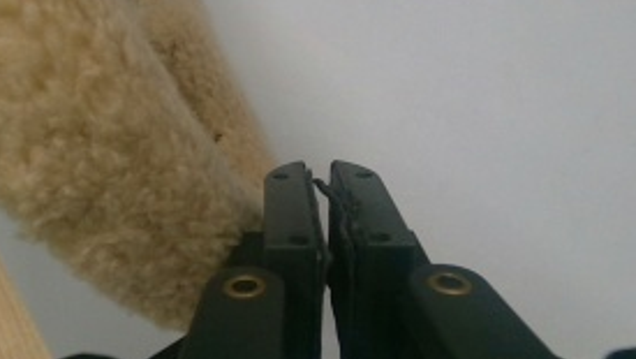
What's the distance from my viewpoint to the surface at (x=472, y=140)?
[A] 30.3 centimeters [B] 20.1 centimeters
B
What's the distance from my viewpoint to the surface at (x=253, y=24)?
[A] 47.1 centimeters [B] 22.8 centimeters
B
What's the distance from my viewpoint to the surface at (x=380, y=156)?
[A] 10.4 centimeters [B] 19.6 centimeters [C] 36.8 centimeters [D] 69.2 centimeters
B
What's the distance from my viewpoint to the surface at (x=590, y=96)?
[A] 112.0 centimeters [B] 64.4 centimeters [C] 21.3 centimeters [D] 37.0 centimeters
C
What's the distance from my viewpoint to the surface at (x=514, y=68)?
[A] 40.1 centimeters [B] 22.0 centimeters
B
